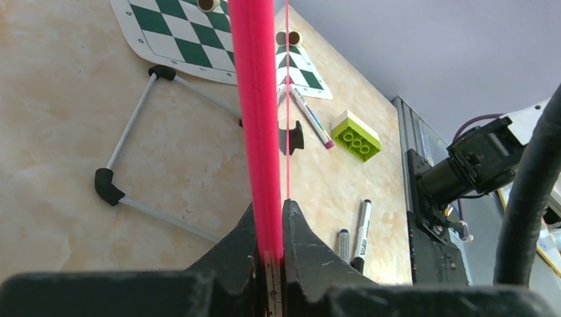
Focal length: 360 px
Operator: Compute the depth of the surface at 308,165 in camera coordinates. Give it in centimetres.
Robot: It's 42 centimetres away.
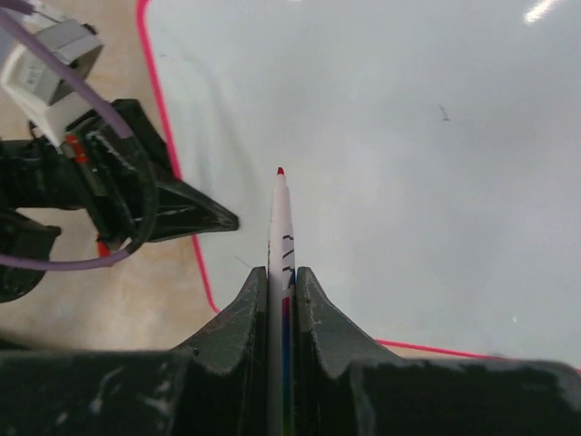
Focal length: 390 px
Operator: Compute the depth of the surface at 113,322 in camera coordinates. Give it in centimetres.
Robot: It's 44 centimetres away.
